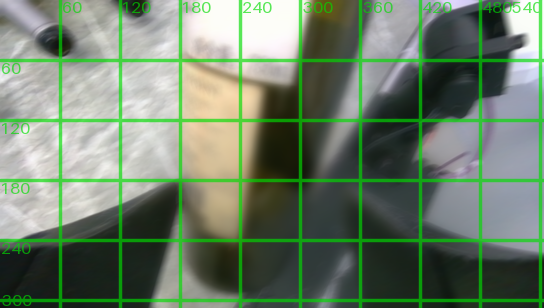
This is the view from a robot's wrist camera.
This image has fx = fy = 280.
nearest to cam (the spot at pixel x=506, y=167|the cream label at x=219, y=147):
The cream label at x=219, y=147
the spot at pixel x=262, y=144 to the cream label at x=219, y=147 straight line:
1.7 centimetres
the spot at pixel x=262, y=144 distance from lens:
10.3 centimetres
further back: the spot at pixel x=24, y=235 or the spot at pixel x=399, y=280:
The spot at pixel x=24, y=235
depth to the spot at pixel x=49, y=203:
24.6 centimetres
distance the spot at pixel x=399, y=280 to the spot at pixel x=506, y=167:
41.4 centimetres
